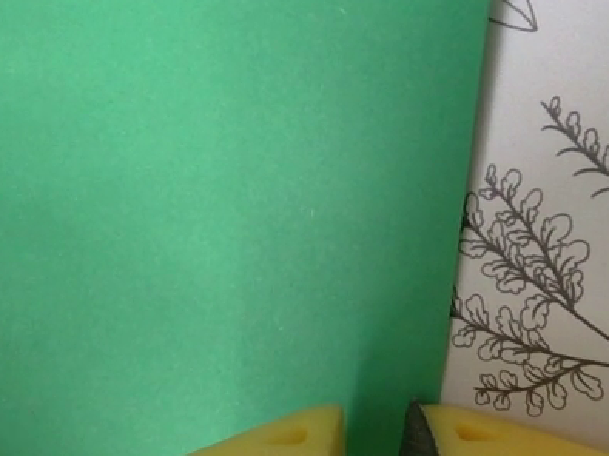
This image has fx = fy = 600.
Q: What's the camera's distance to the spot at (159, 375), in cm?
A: roughly 10.0 cm
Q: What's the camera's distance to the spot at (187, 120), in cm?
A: roughly 8.9 cm
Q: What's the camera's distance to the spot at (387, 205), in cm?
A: roughly 8.1 cm
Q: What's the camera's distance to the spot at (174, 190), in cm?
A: roughly 9.2 cm
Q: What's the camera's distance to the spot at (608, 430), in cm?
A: roughly 7.3 cm
